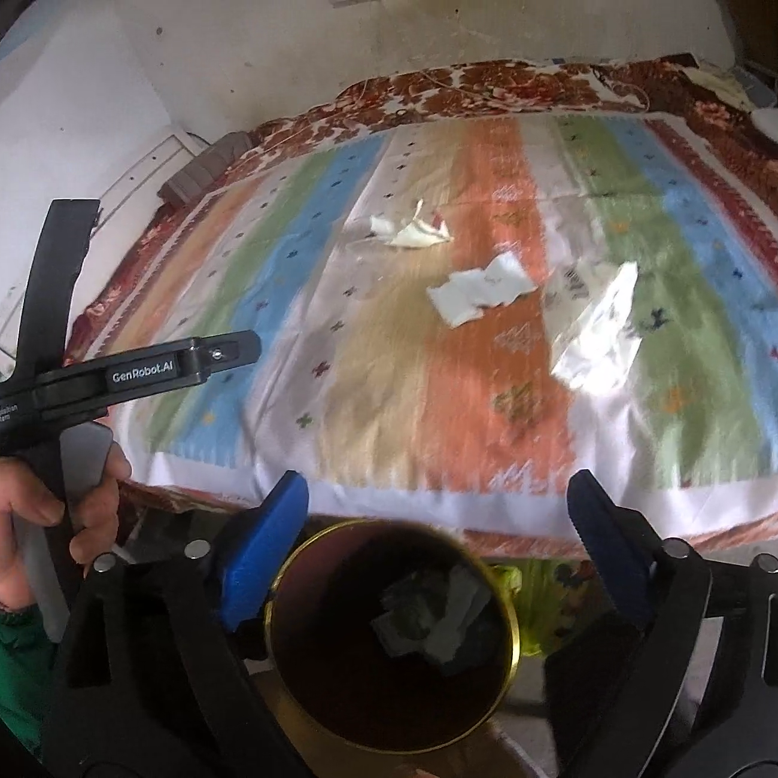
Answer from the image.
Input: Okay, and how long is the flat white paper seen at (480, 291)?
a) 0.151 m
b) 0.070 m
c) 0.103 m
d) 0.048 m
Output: c
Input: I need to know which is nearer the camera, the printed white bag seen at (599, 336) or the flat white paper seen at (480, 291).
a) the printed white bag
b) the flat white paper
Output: a
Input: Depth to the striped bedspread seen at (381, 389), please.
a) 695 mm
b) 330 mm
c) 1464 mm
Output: b
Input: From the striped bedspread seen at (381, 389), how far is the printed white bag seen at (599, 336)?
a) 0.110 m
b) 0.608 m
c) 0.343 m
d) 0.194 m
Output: d
